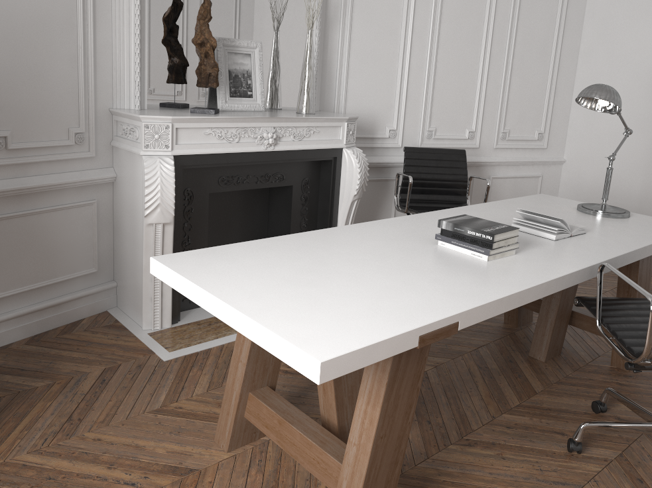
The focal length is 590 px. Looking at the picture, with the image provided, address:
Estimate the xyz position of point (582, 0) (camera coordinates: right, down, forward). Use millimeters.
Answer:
(2193, -2075, 4843)

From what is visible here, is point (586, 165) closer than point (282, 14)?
No

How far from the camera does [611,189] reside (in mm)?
4974

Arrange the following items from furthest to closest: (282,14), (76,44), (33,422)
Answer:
(282,14) > (76,44) > (33,422)

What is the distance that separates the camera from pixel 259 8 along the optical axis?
352 centimetres

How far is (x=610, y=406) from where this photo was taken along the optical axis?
9.01 feet

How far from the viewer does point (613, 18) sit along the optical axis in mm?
4725

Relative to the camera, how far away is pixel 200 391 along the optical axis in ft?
8.67

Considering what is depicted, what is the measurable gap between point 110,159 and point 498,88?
3.12 m

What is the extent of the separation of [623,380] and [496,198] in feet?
7.54

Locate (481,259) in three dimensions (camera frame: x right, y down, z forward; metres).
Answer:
(0.59, 0.06, 2.24)

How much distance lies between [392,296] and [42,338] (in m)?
2.07

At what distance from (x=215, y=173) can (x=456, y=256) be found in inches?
64.0

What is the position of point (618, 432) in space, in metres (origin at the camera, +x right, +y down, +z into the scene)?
(1.24, 0.80, 2.55)

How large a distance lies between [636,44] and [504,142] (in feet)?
4.24

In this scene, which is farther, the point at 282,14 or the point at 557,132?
the point at 557,132

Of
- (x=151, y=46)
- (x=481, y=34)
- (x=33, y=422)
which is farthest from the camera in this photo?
(x=481, y=34)

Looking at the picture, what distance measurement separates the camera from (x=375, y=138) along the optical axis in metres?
4.36

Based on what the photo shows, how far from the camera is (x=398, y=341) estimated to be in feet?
5.13

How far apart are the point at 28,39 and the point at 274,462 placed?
2.18 m

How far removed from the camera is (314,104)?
371 cm

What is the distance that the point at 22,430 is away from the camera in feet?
7.54

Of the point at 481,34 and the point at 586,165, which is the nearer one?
the point at 481,34
